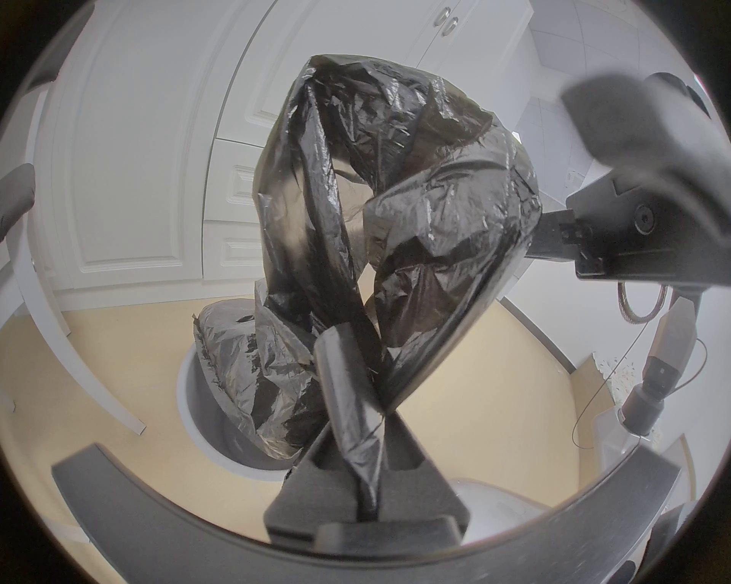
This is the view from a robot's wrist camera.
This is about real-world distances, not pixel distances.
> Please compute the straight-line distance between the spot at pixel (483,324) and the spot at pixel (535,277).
Looks like 105.2 cm.
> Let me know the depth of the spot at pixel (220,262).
Around 46.0 cm.
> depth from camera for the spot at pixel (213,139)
About 26.8 cm from the camera.
